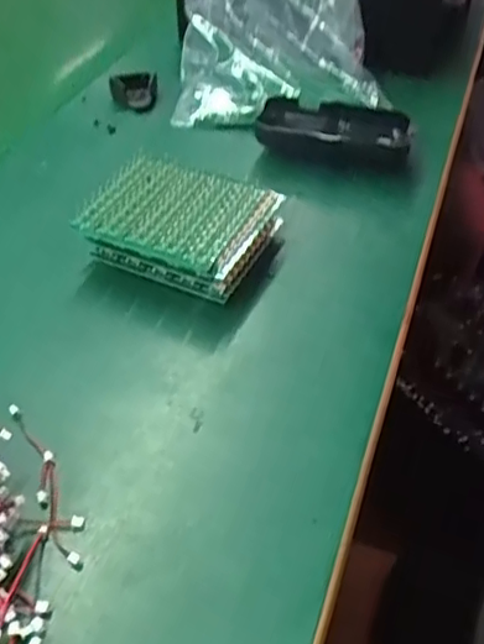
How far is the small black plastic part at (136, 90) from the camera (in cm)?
55.8
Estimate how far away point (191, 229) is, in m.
0.390
